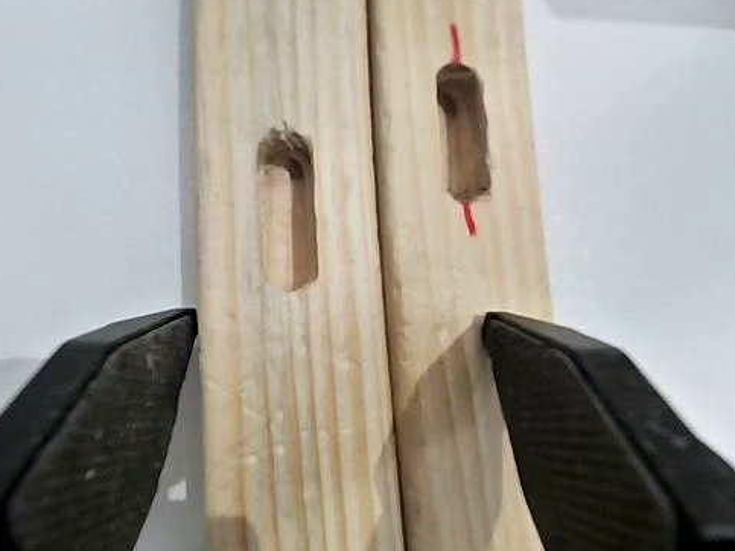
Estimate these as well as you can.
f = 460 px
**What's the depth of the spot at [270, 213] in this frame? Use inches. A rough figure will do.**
4 inches

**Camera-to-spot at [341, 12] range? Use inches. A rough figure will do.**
4 inches

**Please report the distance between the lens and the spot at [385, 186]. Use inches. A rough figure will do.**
4 inches

